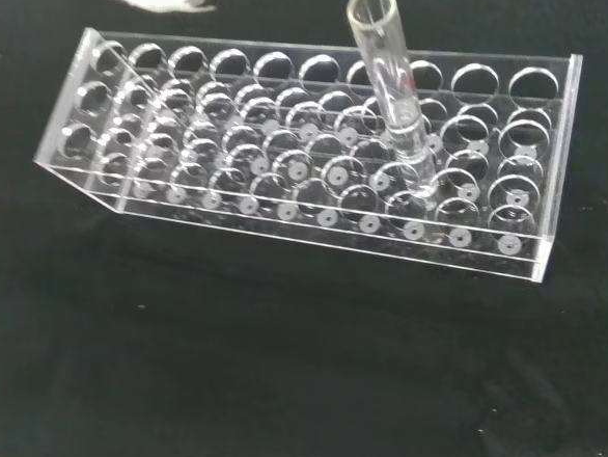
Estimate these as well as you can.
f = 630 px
How long would a straight line from the test tube @ (393,96) to the spot at pixel (325,126) be in millimeters? 86 mm
Checking: how far is the test tube @ (393,96) from my camera right now in millimeters? 242 mm
Depth to the spot at pixel (528,156), please. I need it in millimeters. 280 mm
Find the real distance, not the image one, between the spot at pixel (204,173) and the spot at pixel (442,186). I need it in millimeters. 126 mm
Could you estimate how far the spot at pixel (341,438) is from the camera in millimeters? 307 mm
